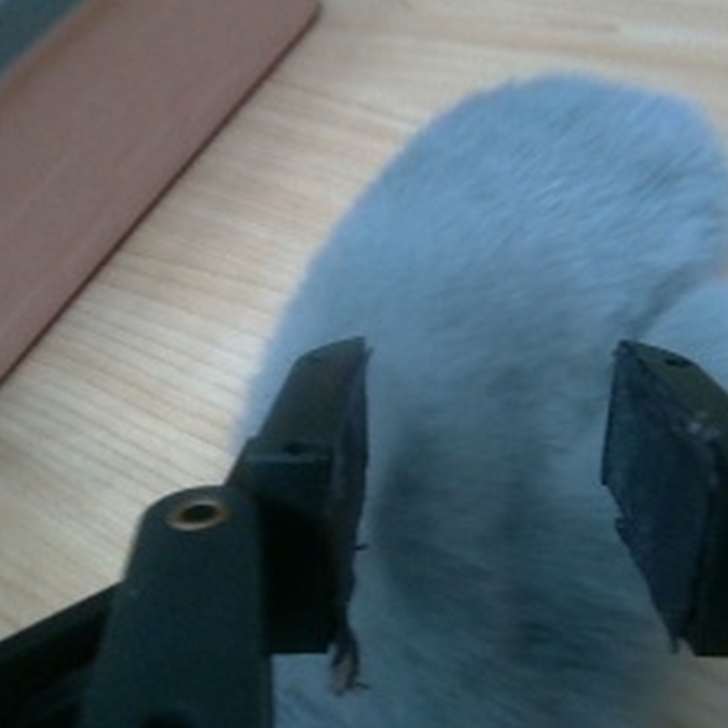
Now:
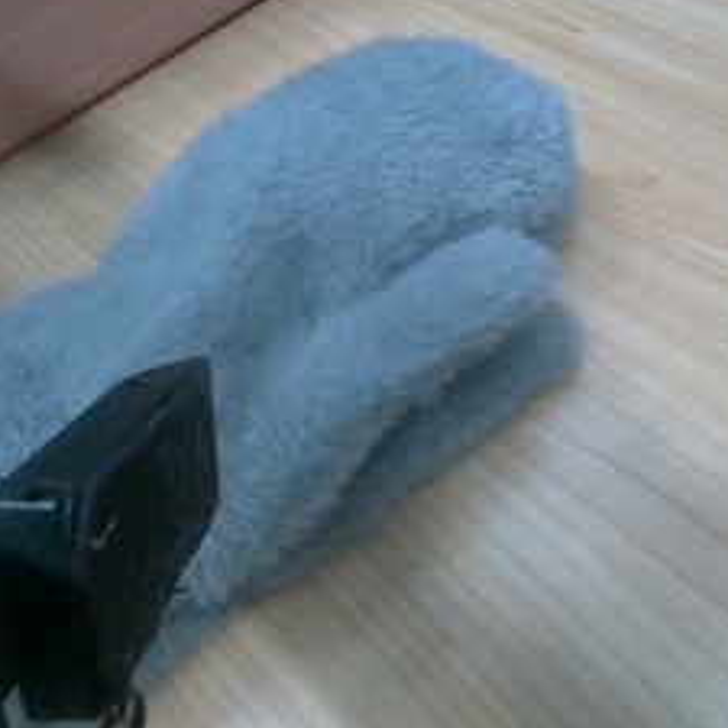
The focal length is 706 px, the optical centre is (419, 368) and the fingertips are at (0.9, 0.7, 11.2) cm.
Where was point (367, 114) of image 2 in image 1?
[514, 192]
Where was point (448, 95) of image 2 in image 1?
[585, 141]
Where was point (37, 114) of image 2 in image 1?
[62, 281]
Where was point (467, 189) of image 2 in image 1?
[656, 245]
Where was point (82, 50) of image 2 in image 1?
[92, 200]
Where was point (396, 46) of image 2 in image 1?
[493, 102]
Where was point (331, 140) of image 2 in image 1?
[493, 237]
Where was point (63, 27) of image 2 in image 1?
[65, 180]
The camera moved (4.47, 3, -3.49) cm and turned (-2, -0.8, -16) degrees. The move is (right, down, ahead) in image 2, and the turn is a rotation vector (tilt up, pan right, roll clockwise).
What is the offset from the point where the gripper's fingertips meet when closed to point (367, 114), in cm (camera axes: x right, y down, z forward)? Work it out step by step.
Same point in image 1: (514, 192)
Lens distortion: small
Corrected for the turn = (514, 192) rotated by (2, 0.8, 16) degrees = (574, 200)
Disparity in x = 574 - 367 = 207 px
Pixels from centre = 574 - 419 = 155 px
Depth = (focal length * move right - pixels from centre * move ahead) / disparity = (706 * 4.47 - 155 * (-3.49)) / 207 = (3155.82 - (-540.95)) / 207 = 3696.77 / 207 = 17.9 cm
Right of the camera = (x - centre x) * depth / focal length = (367 - 419) * 17.9 / 706 = -1.3 cm
Down from the camera = (y - centre y) * depth / focal length = (114 - 368) * 17.9 / 706 = -6.4 cm
From the fingertips = (right, down, depth) - fingertips = (-1.3, -6.4, 17.9) - (0.9, 0.7, 11.2) = (-2.2, -7.1, 6.7) cm
Would closing now pinch that exact spot? no
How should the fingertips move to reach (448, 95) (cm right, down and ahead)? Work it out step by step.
Same point in image 1: (585, 141)
Lens distortion: small
Corrected for the turn = (585, 141) rotated by (2, 0.8, 16) degrees = (658, 170)
Disparity in x = 658 - 448 = 210 px
Pixels from centre = 658 - 419 = 239 px
Depth = (focal length * move right - pixels from centre * move ahead) / disparity = (706 * 4.47 - 239 * (-3.49)) / 210 = (3155.82 - (-834.11)) / 210 = 3989.93 / 210 = 19.0 cm
Right of the camera = (x - centre x) * depth / focal length = (448 - 419) * 19.0 / 706 = 0.8 cm
Down from the camera = (y - centre y) * depth / focal length = (95 - 368) * 19.0 / 706 = -7.3 cm
From the fingertips = (right, down, depth) - fingertips = (0.8, -7.3, 19.0) - (0.9, 0.7, 11.2) = (-0.1, -8.0, 7.8) cm
Would closing now pinch that exact spot? no
